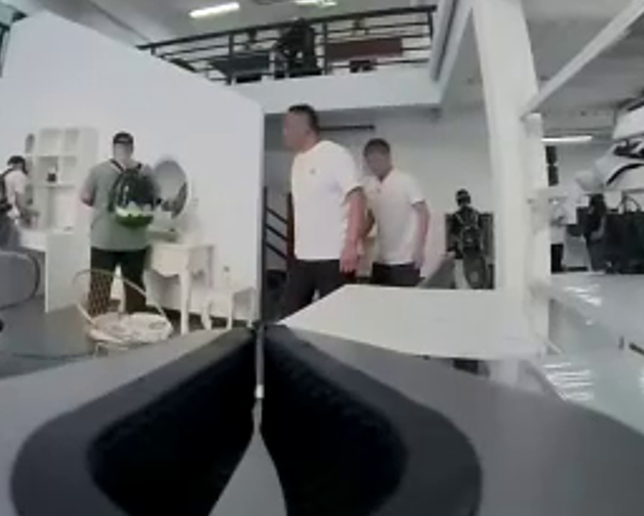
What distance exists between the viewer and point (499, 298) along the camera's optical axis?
1387mm

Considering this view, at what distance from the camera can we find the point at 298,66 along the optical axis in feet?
15.66

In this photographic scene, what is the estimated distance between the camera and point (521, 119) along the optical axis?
183.7cm

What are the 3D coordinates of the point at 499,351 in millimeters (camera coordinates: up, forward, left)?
(-229, 899, -411)

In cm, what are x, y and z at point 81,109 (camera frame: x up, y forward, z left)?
(149.2, 336.8, 260.8)

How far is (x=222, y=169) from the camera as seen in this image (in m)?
3.24

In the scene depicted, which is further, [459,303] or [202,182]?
[202,182]

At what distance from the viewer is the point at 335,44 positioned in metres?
4.50

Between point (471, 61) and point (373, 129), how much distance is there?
8.172 ft

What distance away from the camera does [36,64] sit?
3419 millimetres

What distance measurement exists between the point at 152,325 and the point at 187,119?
2178 millimetres

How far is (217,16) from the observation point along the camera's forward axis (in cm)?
671.4

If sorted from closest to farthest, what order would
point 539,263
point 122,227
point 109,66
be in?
point 539,263, point 122,227, point 109,66

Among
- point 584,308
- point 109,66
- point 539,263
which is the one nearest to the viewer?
point 584,308

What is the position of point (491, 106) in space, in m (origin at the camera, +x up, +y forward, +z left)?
(0.782, 1.943, -0.971)

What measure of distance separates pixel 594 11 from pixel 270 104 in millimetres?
3663

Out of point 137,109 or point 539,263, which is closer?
point 539,263

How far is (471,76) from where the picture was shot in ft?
11.21

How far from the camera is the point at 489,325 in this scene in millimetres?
1094

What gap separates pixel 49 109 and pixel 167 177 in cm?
190.3

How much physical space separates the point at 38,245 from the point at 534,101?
4.13 metres

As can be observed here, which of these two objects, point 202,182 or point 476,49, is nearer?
point 476,49

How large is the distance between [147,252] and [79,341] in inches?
34.93
